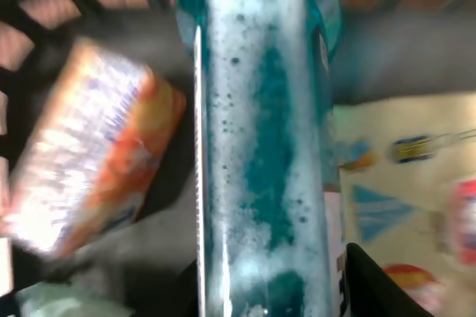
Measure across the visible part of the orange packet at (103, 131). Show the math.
Real span ≈ 7.4 cm
Opposite edges: (47, 256), (135, 61)
Span in pixels = sqrt((135 - 47)^2 + (256 - 61)^2) = 214 px
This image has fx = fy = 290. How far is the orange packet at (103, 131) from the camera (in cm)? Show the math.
Depth = focal length * real span / span in pixels = 290 * 7.4 / 214 = 10.0 cm
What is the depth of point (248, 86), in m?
0.066
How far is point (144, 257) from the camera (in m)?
0.150
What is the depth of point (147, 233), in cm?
15.0
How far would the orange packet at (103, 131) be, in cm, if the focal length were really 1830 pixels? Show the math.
Depth = focal length * real span / span in pixels = 1830 * 7.4 / 214 = 63.3 cm
